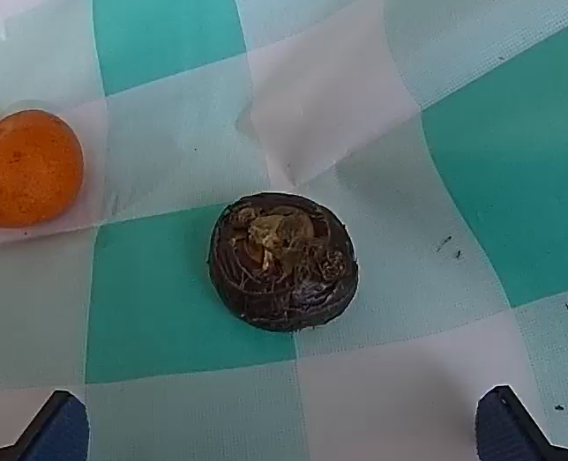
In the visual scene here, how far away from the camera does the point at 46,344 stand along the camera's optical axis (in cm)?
14.3

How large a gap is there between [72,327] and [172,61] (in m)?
0.103

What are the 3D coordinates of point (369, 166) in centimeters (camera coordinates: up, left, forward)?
(1.8, -2.4, 14.9)

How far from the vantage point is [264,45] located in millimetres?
185

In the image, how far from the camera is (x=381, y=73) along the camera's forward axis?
140mm

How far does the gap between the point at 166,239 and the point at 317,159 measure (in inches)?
2.04

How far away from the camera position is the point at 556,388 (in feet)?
0.381

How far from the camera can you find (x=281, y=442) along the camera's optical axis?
0.121m

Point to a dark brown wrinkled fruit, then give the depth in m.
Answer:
(284,262), 0.130 m

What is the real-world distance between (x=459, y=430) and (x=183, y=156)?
123 millimetres

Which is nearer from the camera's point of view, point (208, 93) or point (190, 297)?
point (190, 297)

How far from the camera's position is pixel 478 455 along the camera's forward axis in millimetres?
113

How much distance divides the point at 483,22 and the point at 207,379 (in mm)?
111

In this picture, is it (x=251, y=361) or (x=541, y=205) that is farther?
(x=251, y=361)

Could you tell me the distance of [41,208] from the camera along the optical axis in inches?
6.20

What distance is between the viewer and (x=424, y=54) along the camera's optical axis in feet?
0.427

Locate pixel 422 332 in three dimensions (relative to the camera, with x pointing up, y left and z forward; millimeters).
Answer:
(-26, -35, 133)
